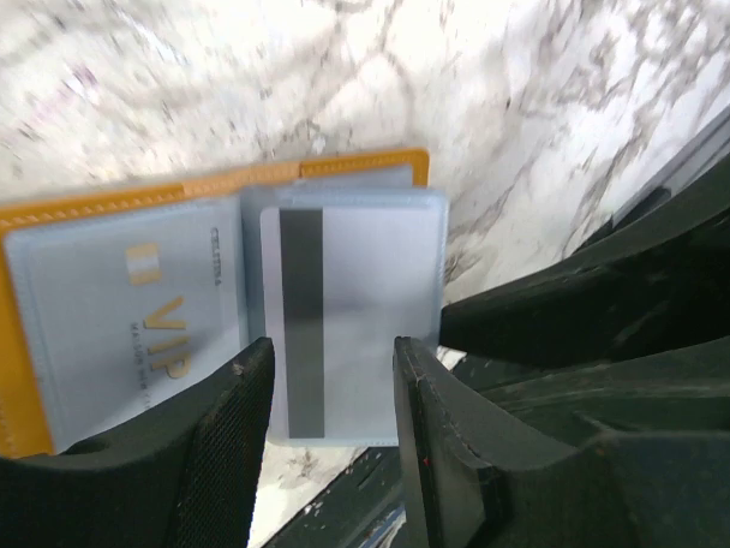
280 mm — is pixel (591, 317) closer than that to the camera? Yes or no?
Yes
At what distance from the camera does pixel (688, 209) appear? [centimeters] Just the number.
16.1
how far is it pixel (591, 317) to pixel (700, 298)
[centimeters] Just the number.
3.5
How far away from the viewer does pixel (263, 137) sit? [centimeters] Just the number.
16.5
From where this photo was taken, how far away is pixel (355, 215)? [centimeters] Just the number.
15.2
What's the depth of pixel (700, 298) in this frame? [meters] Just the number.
0.170
